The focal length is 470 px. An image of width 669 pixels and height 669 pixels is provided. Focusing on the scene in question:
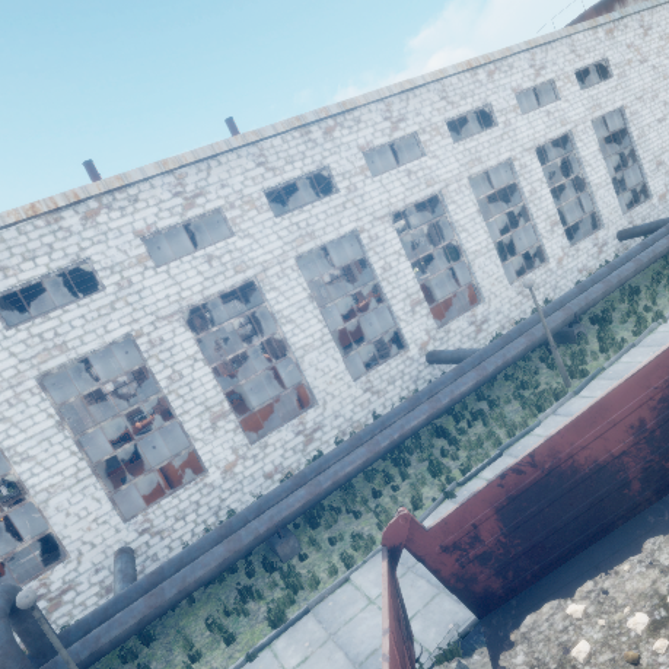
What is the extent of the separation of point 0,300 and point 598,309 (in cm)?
2542

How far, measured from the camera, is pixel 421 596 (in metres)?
8.46

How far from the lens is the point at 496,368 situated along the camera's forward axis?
14.8 metres

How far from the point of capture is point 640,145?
2604 cm

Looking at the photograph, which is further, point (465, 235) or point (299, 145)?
point (465, 235)

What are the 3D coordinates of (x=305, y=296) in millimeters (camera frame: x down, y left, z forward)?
(-1342, 1081, 16956)

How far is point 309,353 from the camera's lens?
16.9 m

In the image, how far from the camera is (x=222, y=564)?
10.7m

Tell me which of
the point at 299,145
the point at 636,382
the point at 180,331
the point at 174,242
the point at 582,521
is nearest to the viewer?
the point at 636,382

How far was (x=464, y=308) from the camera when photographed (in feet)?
77.9

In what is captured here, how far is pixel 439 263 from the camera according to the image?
42777 millimetres

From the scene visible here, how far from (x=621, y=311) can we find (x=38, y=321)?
1963 cm

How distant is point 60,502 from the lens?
43.1 ft

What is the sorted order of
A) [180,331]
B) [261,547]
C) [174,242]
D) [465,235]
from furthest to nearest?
1. [174,242]
2. [465,235]
3. [180,331]
4. [261,547]

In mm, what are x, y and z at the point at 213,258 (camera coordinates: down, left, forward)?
(-2501, 4059, 15600)

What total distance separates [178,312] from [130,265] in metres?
2.00

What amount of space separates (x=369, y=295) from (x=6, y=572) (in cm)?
2917

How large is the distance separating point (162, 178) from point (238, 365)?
70.5 ft

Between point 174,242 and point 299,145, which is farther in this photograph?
point 174,242

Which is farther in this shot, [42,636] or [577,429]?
[42,636]

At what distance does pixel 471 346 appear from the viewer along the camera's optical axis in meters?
20.2

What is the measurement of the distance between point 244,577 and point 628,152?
28872 mm

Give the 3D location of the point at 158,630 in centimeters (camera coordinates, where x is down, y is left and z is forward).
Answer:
(731, 436, 1104)
